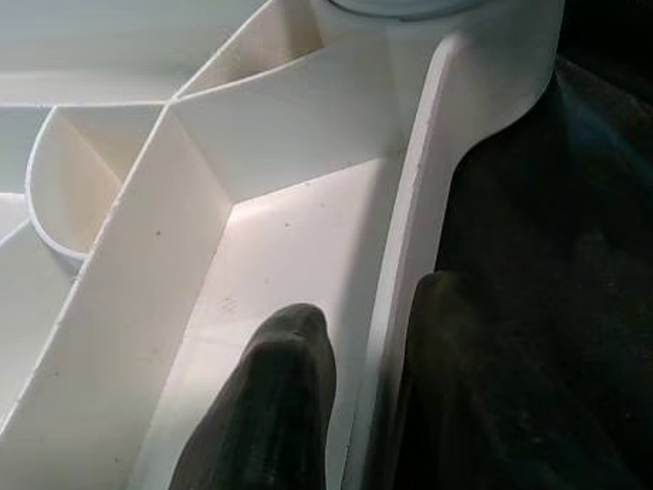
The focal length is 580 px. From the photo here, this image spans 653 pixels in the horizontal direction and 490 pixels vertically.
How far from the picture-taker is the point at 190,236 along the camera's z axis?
15.0cm

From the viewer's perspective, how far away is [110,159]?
6.49 inches

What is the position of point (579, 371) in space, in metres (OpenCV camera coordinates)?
(0.047, 0.023, 0.106)

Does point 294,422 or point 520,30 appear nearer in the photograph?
point 294,422

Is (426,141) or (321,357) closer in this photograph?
(321,357)

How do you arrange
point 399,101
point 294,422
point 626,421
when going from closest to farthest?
point 294,422, point 626,421, point 399,101

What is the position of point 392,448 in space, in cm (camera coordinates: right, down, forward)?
(1.0, 3.0, 8.3)

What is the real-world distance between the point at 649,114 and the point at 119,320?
13.1 cm

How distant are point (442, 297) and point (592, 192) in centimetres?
6.4

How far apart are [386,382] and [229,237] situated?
89 millimetres

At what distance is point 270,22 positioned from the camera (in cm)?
16.3

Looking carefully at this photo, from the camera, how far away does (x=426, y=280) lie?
0.09 metres

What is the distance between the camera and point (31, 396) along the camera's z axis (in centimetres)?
10.2

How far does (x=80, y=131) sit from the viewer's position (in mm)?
160

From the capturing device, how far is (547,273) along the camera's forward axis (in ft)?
0.39

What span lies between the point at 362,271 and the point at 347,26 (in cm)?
5.9

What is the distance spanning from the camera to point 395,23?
0.13 m

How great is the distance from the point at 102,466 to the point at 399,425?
0.223ft

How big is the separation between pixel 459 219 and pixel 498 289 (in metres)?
0.02

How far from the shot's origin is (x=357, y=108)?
14.7cm

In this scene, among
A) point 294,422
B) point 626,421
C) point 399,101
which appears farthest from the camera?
point 399,101

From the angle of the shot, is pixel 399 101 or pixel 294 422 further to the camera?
pixel 399 101

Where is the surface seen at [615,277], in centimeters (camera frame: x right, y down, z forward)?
(5.8, 0.7, 11.5)
